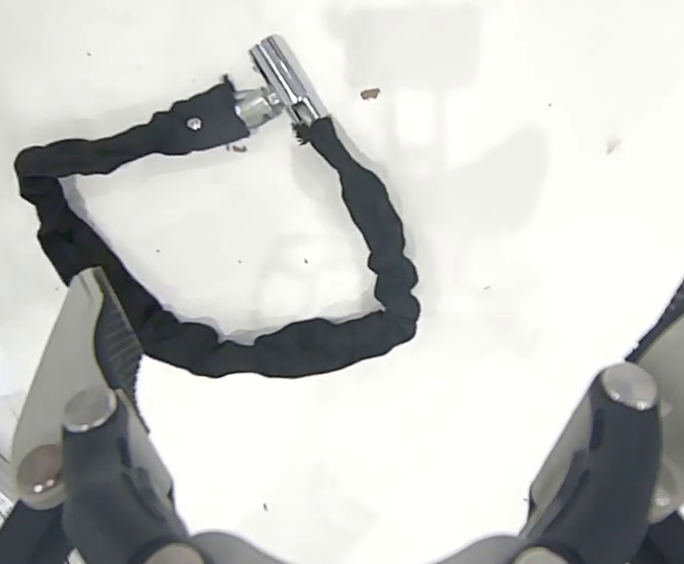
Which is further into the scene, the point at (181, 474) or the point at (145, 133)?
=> point at (181, 474)
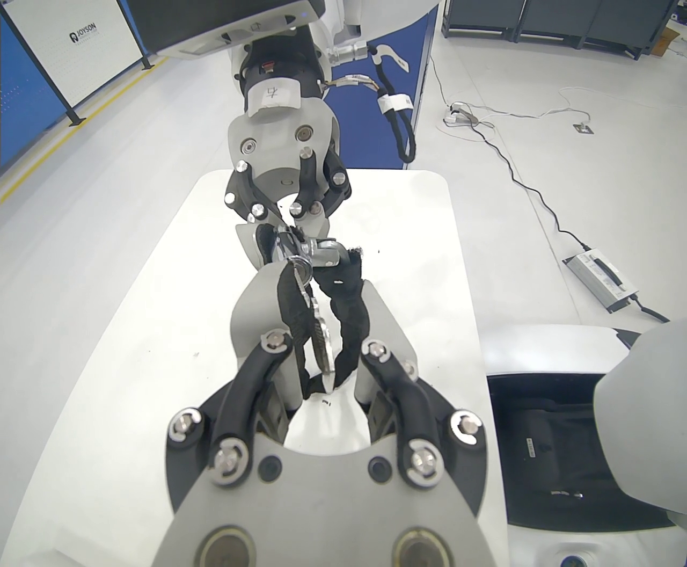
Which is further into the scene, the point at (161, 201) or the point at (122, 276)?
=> point at (161, 201)
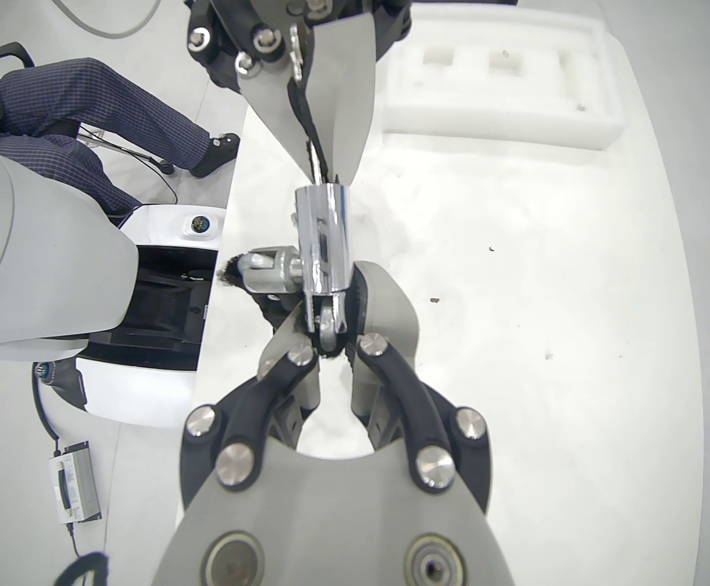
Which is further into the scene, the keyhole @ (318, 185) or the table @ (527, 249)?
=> table
